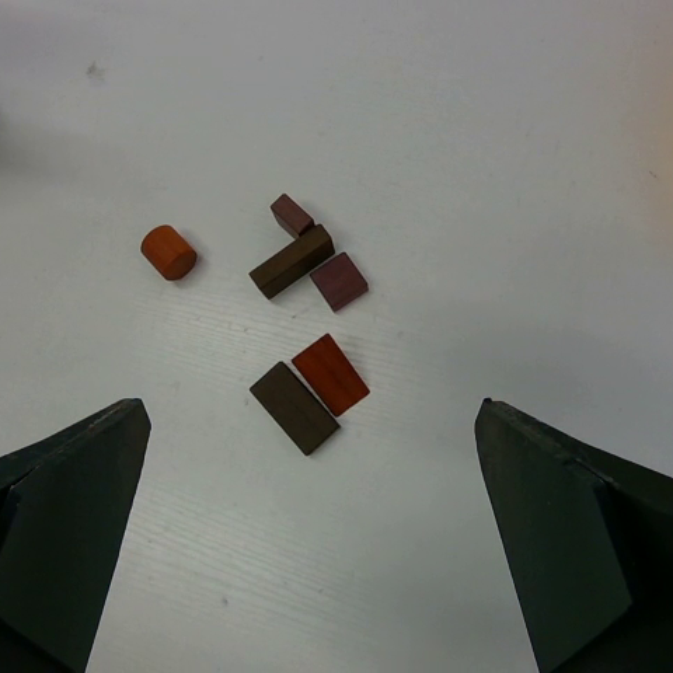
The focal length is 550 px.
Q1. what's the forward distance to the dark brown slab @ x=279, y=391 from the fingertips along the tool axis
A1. about 13.0cm

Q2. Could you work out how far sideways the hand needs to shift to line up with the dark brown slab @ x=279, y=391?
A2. left by 2.0cm

